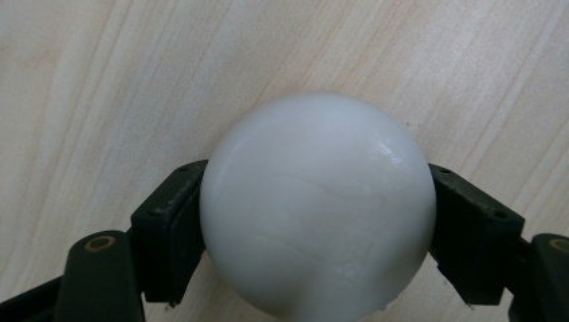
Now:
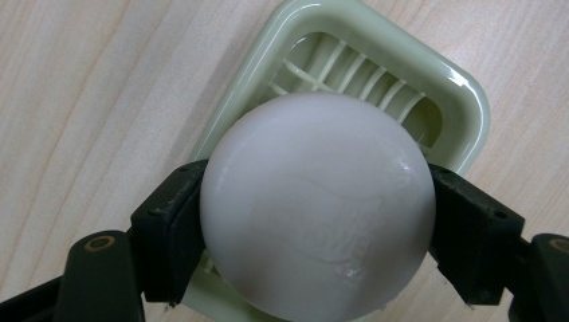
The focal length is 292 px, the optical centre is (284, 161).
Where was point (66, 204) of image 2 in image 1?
out of view
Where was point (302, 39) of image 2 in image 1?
out of view
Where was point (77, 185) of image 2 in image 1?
out of view
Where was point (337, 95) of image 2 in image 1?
moved
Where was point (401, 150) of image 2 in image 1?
moved
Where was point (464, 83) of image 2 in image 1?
out of view
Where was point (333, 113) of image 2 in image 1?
moved
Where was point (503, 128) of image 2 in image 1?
out of view
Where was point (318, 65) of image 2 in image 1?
out of view
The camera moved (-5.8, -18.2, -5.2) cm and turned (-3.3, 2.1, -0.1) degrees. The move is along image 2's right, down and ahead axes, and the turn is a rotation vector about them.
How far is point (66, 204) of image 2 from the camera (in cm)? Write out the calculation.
In image 1: out of view, so can't triangulate
Depth by eye ≈ 13.4 cm
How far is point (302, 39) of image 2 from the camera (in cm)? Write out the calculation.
In image 1: out of view, so can't triangulate
Depth by eye ≈ 11.8 cm
